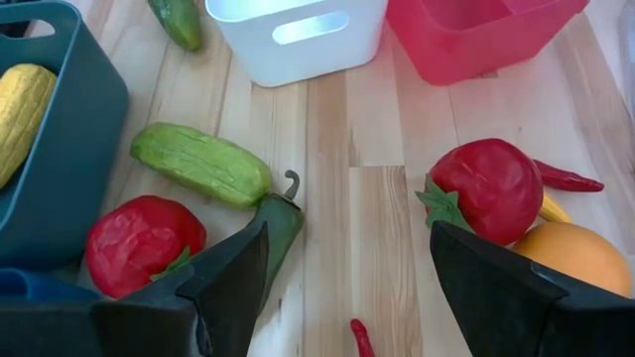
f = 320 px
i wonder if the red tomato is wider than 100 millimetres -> No.
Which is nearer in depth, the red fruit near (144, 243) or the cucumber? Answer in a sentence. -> The red fruit is closer to the camera.
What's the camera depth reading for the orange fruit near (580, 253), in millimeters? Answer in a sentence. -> The orange fruit near (580, 253) sits about 170 millimetres away.
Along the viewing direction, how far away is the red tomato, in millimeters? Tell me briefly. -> 176 millimetres.
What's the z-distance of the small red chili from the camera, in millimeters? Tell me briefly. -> 204 millimetres.
